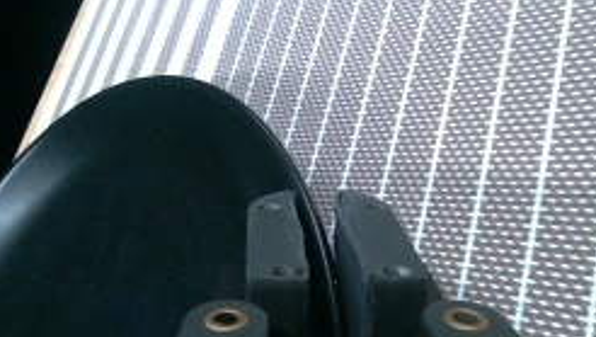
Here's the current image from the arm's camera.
Is the point at (350,301) more in the foreground than the point at (139,294)?
1) No
2) Yes
Answer: 2
Is the point at (187,149) more in the foreground than the placemat located at (512,95)?
1) Yes
2) No
Answer: 2
Is the point at (386,73) more in the foreground than the point at (306,44)?
1) Yes
2) No
Answer: 1
Is the point at (403,69) more in the foreground than the point at (1,209)?
1) Yes
2) No
Answer: 1
Based on this photo, what's the distance between the point at (187,149) and the point at (403,69)?
1) 0.071 m
2) 0.040 m
3) 0.023 m
Answer: 1
How much distance lies between the point at (386,73) and the placemat located at (512,95), point to point?
1) 0.004 m
2) 0.008 m
3) 0.018 m
4) 0.038 m
Answer: 4
